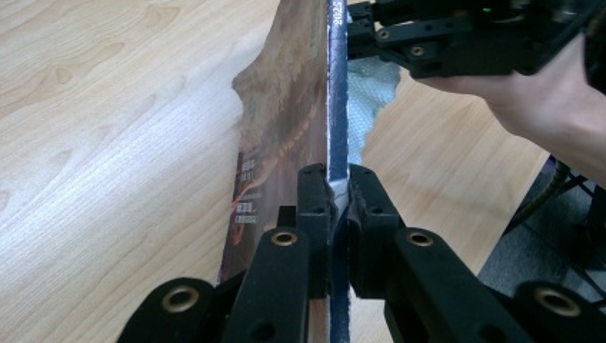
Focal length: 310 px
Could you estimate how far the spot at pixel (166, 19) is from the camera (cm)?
Approximately 30.6 centimeters.
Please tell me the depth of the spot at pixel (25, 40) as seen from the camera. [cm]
Approximately 26.4 centimeters.
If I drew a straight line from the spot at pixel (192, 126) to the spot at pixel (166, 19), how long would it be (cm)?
Approximately 11.6 centimeters.
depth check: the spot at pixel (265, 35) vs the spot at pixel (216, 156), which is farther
The spot at pixel (265, 35).
